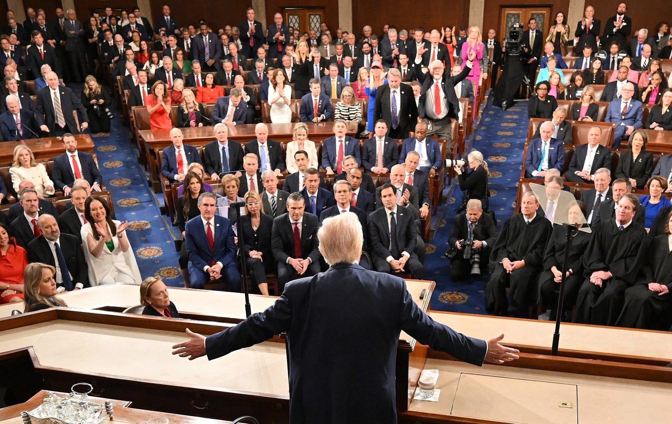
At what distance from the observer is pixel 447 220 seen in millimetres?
6719

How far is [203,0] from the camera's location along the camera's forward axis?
46.5ft

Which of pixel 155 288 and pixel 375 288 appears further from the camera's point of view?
pixel 155 288

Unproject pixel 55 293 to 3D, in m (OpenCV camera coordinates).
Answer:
(-1.70, 0.49, 3.76)

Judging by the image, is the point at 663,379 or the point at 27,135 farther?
the point at 27,135

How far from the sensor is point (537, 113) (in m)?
8.11

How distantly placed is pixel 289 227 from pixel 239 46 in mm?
7175

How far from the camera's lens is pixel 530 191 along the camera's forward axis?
536 cm

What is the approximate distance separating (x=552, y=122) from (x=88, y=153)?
5.02 metres

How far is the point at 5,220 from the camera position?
5293mm

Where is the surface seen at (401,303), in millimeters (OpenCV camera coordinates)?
(228, 317, 2156)

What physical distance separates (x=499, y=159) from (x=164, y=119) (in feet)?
14.6

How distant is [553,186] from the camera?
5.11 meters

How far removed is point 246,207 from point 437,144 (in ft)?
8.09

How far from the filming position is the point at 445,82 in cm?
770

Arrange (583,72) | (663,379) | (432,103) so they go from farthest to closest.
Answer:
(583,72) → (432,103) → (663,379)

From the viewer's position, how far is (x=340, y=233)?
2.16 meters

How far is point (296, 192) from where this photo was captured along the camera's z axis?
17.2 ft

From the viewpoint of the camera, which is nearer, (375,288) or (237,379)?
(375,288)

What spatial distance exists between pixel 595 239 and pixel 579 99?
14.8 feet

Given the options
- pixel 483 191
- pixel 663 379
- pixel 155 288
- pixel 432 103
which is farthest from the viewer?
pixel 432 103

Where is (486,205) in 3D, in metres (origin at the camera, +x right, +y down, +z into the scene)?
(1.54, -0.07, 6.36)

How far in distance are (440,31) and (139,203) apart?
894 cm
